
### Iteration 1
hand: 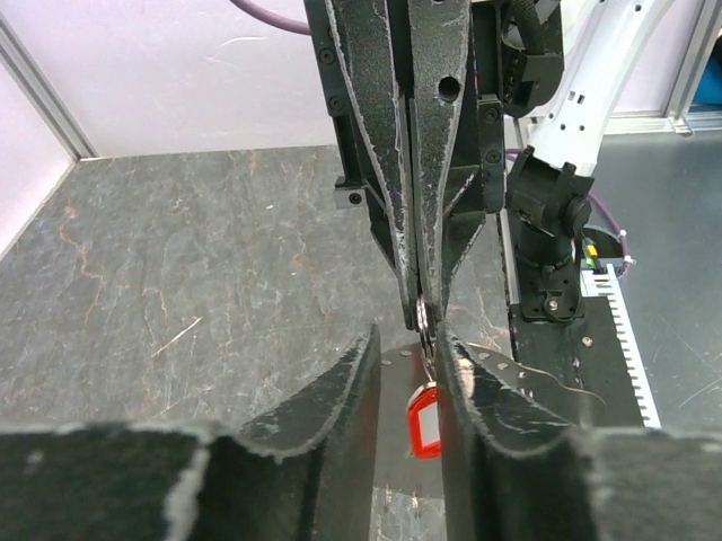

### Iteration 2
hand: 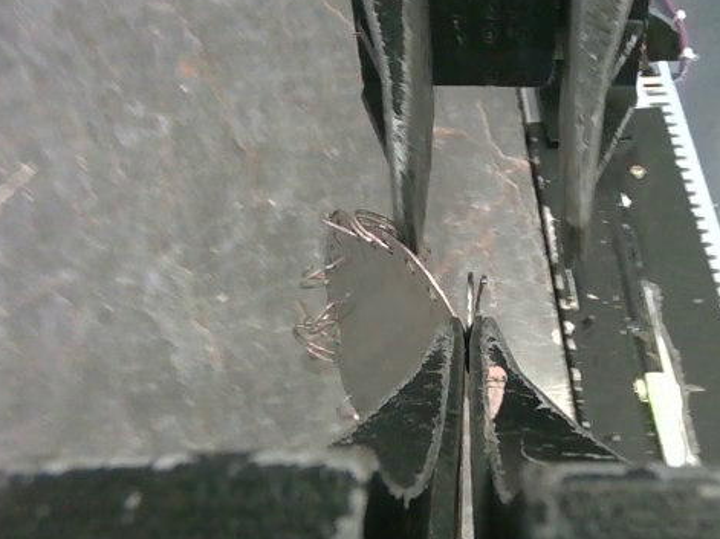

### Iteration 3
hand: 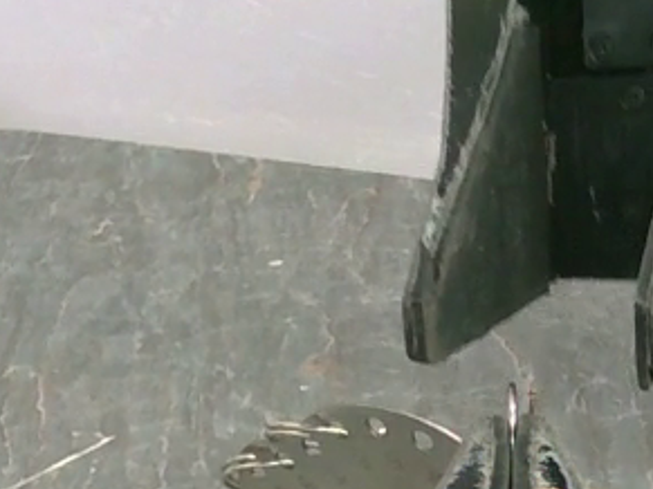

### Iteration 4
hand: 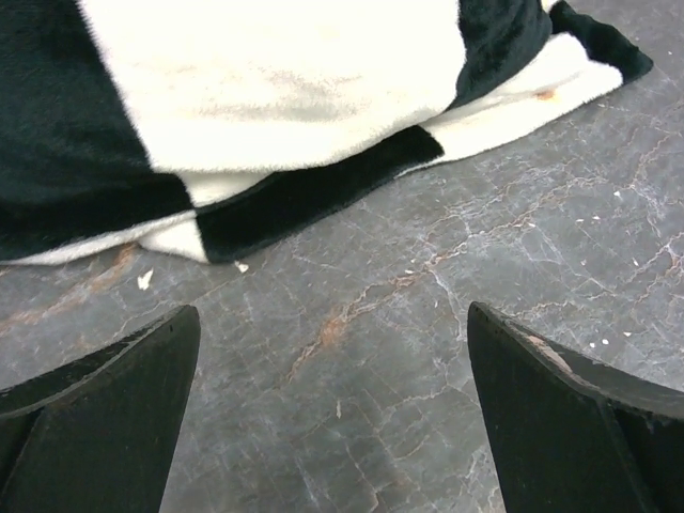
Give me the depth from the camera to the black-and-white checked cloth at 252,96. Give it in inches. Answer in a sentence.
The black-and-white checked cloth at 252,96 has a depth from the camera of 7.5 inches.
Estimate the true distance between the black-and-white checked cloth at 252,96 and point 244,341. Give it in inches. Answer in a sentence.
The distance from the black-and-white checked cloth at 252,96 to point 244,341 is 4.3 inches.
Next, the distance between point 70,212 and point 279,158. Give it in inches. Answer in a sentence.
The distance from point 70,212 to point 279,158 is 3.8 inches.
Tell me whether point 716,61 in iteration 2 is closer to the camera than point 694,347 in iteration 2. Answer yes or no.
No.
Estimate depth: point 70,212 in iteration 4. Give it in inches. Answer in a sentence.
Seen from the camera, point 70,212 in iteration 4 lies at a depth of 8.1 inches.
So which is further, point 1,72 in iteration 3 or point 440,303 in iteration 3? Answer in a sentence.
Comparing how far point 1,72 in iteration 3 and point 440,303 in iteration 3 are from the camera, the farther is point 1,72 in iteration 3.
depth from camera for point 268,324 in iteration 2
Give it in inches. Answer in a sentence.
The scene depth at point 268,324 in iteration 2 is 18.0 inches.
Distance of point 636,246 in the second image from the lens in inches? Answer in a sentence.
Point 636,246 in the second image lies at roughly 17.7 inches from the camera.
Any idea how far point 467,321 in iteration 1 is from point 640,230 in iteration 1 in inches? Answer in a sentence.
The 3D distance between point 467,321 in iteration 1 and point 640,230 in iteration 1 comes to 10.4 inches.
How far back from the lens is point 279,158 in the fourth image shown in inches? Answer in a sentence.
From where the picture was taken, point 279,158 in the fourth image shown is about 8.5 inches away.
